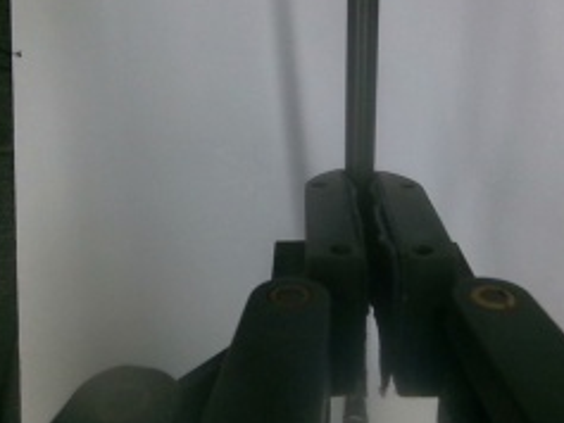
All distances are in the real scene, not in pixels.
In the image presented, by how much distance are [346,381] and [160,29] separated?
131 millimetres

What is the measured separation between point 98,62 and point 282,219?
0.256 feet

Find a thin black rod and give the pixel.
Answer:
(358, 41)

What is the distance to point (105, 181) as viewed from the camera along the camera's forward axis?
168mm

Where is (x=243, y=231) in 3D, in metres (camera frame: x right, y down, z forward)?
(-0.012, 0.006, 0.164)

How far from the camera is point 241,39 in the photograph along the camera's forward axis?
164 mm

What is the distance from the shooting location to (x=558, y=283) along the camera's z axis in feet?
0.51

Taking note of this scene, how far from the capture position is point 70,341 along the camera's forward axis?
169 millimetres

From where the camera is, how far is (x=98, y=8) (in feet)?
0.55

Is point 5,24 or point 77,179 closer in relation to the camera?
point 77,179

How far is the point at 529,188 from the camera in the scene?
0.509ft

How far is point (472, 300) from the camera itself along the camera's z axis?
6.8cm

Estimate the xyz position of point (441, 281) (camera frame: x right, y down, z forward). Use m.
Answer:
(0.023, 0.010, 0.073)

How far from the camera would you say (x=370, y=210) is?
0.313 ft

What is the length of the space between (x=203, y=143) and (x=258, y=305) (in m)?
0.10

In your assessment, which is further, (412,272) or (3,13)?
(3,13)

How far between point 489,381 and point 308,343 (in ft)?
0.07
